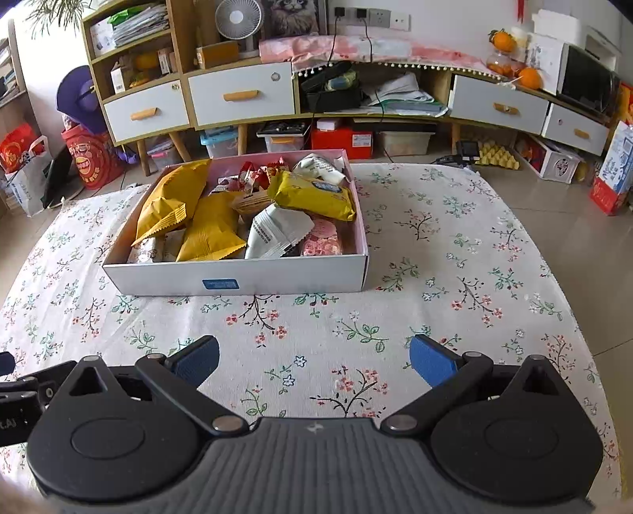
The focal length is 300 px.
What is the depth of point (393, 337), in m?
0.23
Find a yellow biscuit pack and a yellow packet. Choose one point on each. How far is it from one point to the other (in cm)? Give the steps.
Yellow biscuit pack: pixel (212, 238), depth ~ 25.8 cm
Yellow packet: pixel (291, 191), depth ~ 26.3 cm
Gap across the image ~ 8.4 cm
Depth gap = 26.3 - 25.8 = 0.5 cm
Total distance = sqrt(gap across the image**2 + depth gap**2) = sqrt(8.4**2 + 0.5**2) = 8.4 cm
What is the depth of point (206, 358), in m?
0.11
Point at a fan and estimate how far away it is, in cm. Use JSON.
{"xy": [242, 20], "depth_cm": 73.8}
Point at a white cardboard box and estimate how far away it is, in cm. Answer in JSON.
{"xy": [321, 273], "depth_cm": 24.3}
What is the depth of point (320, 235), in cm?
27.4
